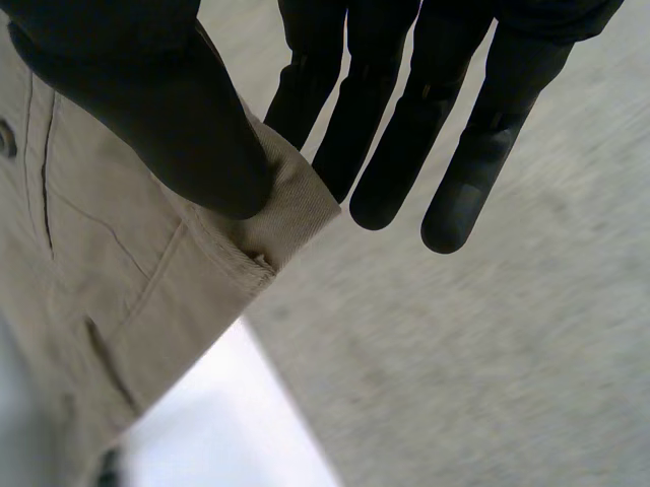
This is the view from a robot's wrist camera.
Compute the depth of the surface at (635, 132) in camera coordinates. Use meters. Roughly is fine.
0.62 m
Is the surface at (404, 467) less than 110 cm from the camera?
Yep
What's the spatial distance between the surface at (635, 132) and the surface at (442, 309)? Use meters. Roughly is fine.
0.41 m
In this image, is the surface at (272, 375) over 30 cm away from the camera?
Yep
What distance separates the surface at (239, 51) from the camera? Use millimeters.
784 mm
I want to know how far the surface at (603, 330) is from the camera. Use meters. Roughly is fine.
0.62 m
